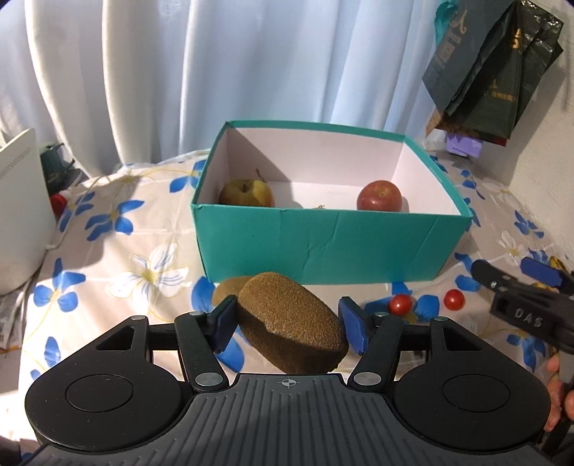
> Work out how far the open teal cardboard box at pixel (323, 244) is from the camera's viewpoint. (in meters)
0.244
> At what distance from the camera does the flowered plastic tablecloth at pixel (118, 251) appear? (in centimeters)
30.2
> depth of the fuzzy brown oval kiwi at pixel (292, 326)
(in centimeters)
12.1
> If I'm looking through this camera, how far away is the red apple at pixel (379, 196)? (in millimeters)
346
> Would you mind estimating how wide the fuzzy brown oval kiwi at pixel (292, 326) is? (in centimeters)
4.1
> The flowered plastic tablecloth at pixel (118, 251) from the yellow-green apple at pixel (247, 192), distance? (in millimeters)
187
